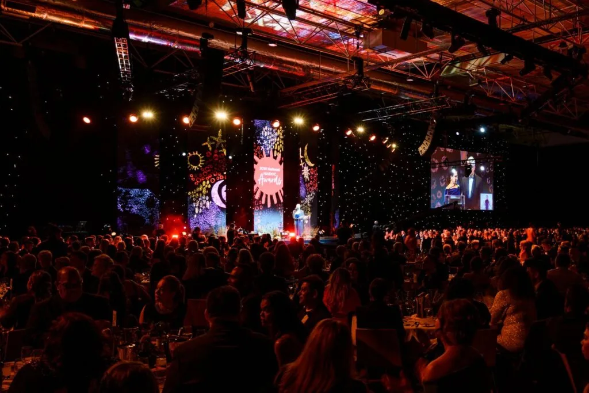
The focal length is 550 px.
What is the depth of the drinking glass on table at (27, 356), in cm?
323.2
